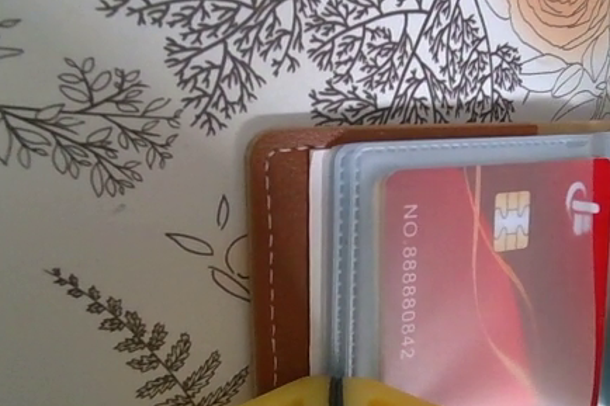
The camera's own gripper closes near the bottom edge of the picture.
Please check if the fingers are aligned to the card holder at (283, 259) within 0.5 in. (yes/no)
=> no
